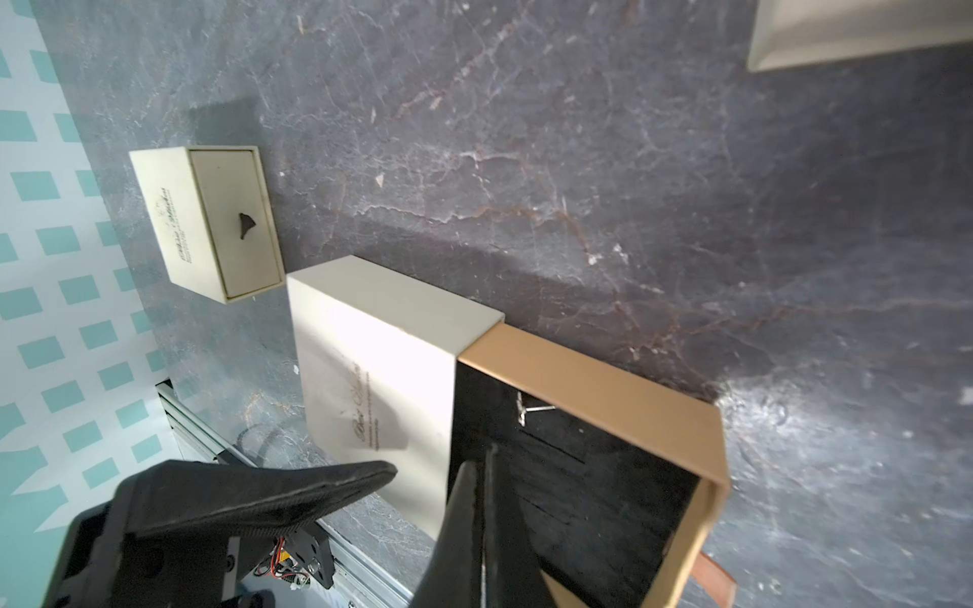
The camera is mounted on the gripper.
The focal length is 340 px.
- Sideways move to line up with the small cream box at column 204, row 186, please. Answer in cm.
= left by 14.3
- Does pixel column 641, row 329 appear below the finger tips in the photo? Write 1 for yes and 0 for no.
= 0
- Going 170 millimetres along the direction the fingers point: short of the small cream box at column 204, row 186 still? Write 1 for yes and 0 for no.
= 0
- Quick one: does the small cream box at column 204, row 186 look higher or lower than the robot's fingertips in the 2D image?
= higher
